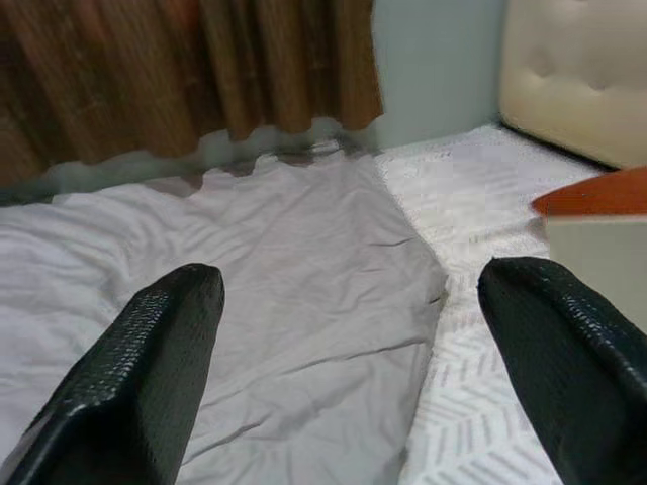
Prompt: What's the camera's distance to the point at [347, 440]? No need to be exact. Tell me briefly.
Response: 14 in or so.

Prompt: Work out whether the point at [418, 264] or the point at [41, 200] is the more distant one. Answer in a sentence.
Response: I'd go with the point at [41, 200].

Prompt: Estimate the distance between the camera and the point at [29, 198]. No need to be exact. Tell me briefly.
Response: Approximately 37 in.

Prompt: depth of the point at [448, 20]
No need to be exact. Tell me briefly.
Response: 36 in from the camera.

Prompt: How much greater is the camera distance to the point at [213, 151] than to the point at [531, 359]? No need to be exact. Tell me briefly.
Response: By about 35 in.

